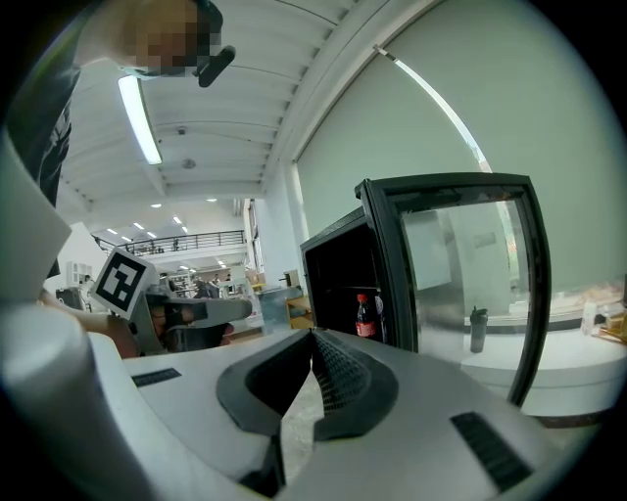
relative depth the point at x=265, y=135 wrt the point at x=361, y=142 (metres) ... 0.8
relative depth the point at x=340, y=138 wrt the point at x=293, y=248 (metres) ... -0.7
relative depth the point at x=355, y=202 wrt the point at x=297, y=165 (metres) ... -0.9
